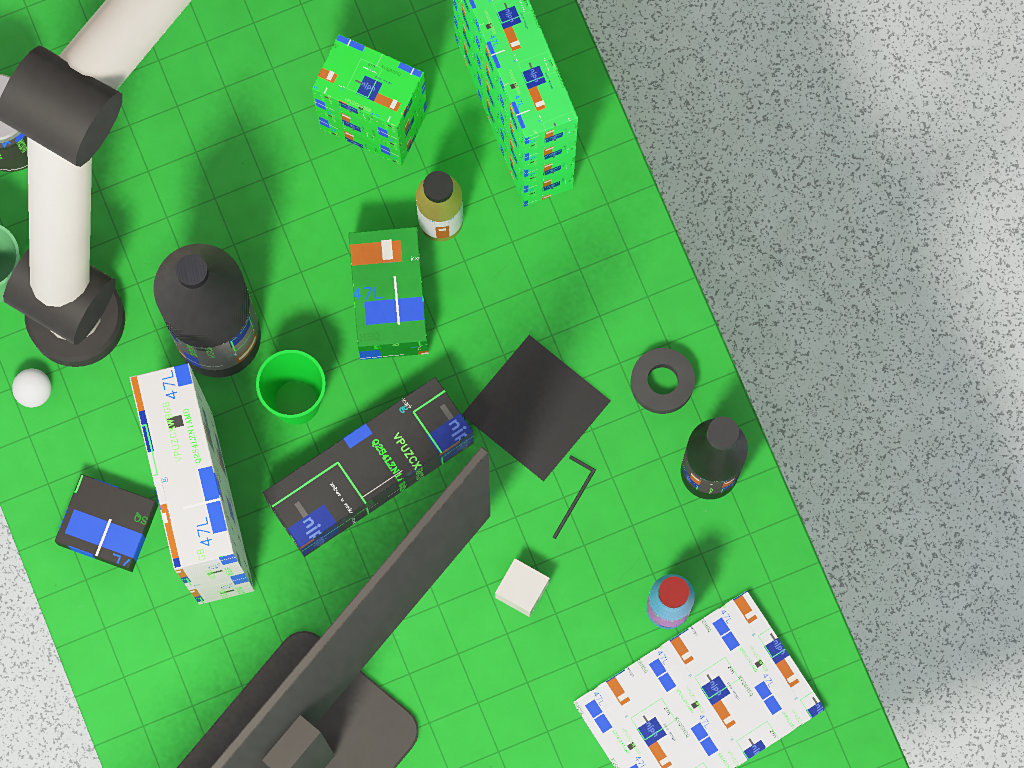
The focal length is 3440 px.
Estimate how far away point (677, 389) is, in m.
3.530
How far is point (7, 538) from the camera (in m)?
4.190
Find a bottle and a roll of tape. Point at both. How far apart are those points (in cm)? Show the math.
Bottle: at (439, 206), depth: about 346.0 cm
Roll of tape: at (667, 362), depth: about 353.6 cm
Gap across the image: about 28.1 cm
Depth gap = 353.6 - 346.0 = 7.6 cm
Straight-line distance = sqrt(gap across the image^2 + depth gap^2) = sqrt(28.1^2 + 7.6^2) = 29.1 cm
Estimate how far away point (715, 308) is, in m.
4.245
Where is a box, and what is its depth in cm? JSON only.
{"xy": [520, 93], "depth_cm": 332.0}
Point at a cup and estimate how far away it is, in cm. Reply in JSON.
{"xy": [291, 386], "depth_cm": 354.6}
